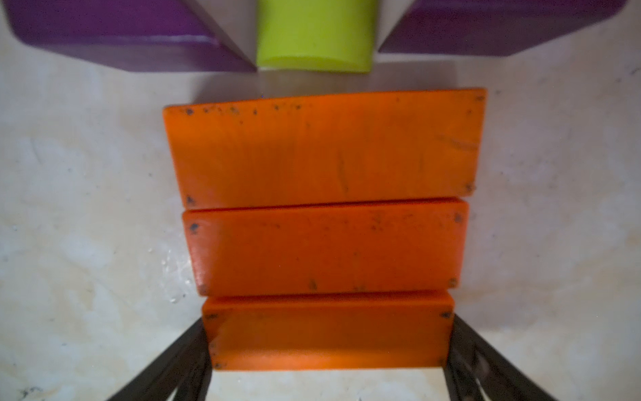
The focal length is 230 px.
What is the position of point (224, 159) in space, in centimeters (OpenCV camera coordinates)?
(-2.7, -1.1, 6.5)

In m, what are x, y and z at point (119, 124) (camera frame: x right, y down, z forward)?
(-0.069, -0.024, 0.078)

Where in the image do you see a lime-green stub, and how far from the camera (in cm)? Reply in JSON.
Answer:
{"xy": [315, 30], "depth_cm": 5.7}

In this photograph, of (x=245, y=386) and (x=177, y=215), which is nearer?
(x=177, y=215)

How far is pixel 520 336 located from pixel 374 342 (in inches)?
2.87

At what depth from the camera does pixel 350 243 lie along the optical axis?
0.236 ft

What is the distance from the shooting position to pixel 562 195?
0.085 metres

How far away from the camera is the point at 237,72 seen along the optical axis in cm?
7.3

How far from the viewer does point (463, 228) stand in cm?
7.1

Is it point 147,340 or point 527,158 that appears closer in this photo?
point 527,158

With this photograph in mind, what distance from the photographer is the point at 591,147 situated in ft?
0.265

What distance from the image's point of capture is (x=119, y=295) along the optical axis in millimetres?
96

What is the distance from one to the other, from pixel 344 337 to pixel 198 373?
0.183 feet

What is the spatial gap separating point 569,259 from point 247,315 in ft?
0.417

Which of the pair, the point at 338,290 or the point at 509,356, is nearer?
the point at 338,290

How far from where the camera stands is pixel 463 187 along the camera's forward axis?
6.8cm

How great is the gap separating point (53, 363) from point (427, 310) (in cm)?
16.5

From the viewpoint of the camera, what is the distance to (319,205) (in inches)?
2.76
